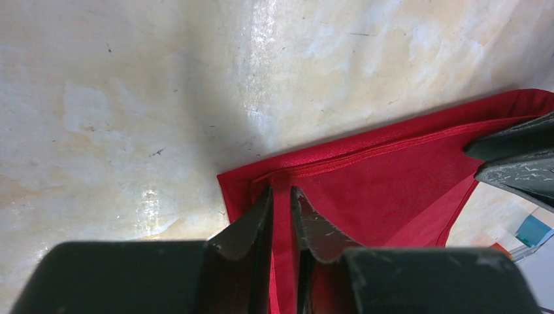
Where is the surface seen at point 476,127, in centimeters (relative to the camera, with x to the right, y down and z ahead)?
(12.9, -1.9, 18.5)

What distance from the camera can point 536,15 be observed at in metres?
0.16

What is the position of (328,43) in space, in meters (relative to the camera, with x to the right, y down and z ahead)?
(0.019, -0.047, 0.116)

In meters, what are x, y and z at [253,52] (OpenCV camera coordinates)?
(-0.011, -0.039, 0.105)

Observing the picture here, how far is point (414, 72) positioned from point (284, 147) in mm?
80

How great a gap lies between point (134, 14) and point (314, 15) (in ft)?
0.20

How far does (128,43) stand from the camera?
3.39 inches

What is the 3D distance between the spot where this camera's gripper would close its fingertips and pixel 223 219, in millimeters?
34

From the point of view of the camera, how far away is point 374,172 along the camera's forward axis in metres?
0.18

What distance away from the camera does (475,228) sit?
0.37 m

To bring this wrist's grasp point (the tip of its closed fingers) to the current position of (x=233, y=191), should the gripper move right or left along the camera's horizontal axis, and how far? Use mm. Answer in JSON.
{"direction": "left", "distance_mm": 23}

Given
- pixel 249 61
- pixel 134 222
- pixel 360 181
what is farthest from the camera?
pixel 360 181

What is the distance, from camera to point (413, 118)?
6.60 inches

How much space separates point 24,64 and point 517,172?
23.0cm

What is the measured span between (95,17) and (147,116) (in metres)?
0.03

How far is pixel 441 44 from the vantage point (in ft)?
0.47

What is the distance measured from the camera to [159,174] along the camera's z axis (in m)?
0.12

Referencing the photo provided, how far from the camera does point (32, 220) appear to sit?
106mm

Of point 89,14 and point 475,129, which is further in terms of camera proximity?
point 475,129

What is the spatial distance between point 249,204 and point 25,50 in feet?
0.34

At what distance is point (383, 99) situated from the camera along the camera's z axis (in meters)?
0.15

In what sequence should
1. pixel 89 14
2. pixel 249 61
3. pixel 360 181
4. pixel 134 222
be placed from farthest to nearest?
pixel 360 181 → pixel 134 222 → pixel 249 61 → pixel 89 14

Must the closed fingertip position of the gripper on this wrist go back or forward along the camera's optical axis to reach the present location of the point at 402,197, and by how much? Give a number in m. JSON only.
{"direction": "forward", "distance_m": 0.060}

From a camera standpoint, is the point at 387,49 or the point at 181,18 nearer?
the point at 181,18

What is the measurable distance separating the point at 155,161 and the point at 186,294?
9.4 centimetres

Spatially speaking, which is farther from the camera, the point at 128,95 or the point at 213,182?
the point at 213,182

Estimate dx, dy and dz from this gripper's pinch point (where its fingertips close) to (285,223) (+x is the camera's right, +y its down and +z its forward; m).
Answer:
(0.002, 0.020, 0.017)
